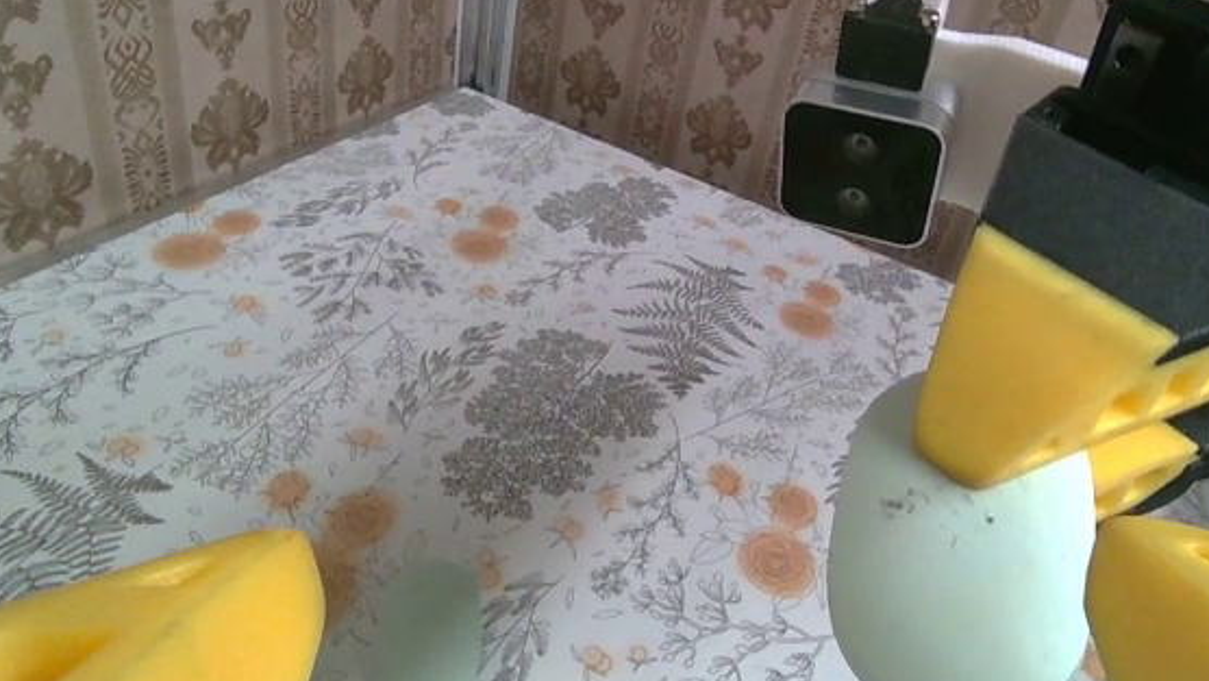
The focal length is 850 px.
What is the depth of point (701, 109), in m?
0.799
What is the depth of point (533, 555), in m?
0.400
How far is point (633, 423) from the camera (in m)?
0.488
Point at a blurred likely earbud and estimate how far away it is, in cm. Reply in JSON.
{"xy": [429, 645], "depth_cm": 33.6}
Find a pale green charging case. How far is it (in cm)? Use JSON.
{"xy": [955, 588], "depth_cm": 12.8}
